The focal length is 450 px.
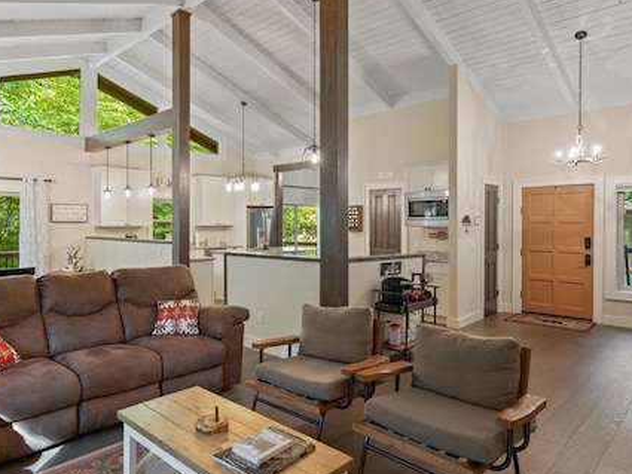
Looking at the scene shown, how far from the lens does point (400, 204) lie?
7.47 meters

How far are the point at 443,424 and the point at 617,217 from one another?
5.65 meters

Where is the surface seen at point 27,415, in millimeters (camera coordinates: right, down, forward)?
(-1669, 1032, 2409)

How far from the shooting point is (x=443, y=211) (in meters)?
6.60

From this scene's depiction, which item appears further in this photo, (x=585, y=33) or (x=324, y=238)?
(x=585, y=33)

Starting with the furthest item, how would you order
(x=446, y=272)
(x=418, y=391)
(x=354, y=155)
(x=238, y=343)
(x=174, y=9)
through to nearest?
(x=354, y=155), (x=446, y=272), (x=174, y=9), (x=238, y=343), (x=418, y=391)

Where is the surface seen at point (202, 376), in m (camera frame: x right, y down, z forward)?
(-0.88, 1.09, 3.39)

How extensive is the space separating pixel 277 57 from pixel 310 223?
3.84m

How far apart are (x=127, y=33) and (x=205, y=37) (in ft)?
3.83

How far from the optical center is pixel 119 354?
2.96 m

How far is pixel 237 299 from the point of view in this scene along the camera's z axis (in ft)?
17.0

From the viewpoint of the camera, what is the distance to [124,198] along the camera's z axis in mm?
8089

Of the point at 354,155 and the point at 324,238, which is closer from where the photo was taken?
the point at 324,238

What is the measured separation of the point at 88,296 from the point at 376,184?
5459 millimetres

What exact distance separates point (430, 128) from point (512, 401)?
5404mm

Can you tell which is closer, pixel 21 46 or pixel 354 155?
pixel 21 46

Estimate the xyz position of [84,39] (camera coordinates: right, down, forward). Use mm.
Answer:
(-3592, -3049, 6710)

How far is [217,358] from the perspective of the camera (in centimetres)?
346

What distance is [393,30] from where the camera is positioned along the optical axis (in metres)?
5.73

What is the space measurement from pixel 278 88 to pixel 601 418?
629cm

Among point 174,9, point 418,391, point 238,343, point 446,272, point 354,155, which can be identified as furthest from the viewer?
point 354,155

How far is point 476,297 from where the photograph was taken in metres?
6.66

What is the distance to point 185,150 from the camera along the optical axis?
527 centimetres
